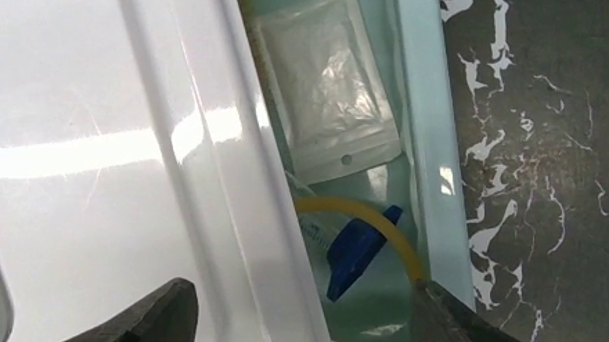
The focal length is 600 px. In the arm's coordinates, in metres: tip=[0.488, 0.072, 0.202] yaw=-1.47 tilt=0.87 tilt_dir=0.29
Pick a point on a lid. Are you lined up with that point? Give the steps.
Lid: pixel (8, 151)
Spot straight below the gripper: (379, 246)
Gap right in the picture ~ -0.099 m
Gap up in the picture ~ 0.039 m
Picture right, in the arm's axes = (cos(yaw), sin(yaw)) = (cos(-1.47), sin(-1.47)) = (0.101, -0.995)
Picture up, in the arm's axes = (-sin(yaw), cos(yaw)) = (0.995, 0.101)
Move = gap right * picture right + gap up * picture up = -0.099 * (0.101, -0.995) + 0.039 * (0.995, 0.101) = (0.029, 0.102) m
Goal = tip + move = (0.488, 0.072) + (0.029, 0.102) = (0.517, 0.174) m
Distance to move = sqrt(0.029**2 + 0.102**2) = 0.106 m
Lined up (within 0.02 m)? 0.106 >= 0.02, so no
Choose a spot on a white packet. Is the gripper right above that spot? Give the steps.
White packet: pixel (335, 117)
Spot straight below the gripper: (379, 246)
Gap right in the picture ~ -0.024 m
Gap up in the picture ~ 0.069 m
Picture right, in the arm's axes = (cos(yaw), sin(yaw)) = (cos(-1.47), sin(-1.47)) = (0.101, -0.995)
Picture up, in the arm's axes = (-sin(yaw), cos(yaw)) = (0.995, 0.101)
Move = gap right * picture right + gap up * picture up = -0.024 * (0.101, -0.995) + 0.069 * (0.995, 0.101) = (0.066, 0.031) m
Goal = tip + move = (0.488, 0.072) + (0.066, 0.031) = (0.554, 0.103) m
Distance to move = sqrt(0.066**2 + 0.031**2) = 0.073 m
Lined up (within 0.02 m)? 0.073 >= 0.02, so no
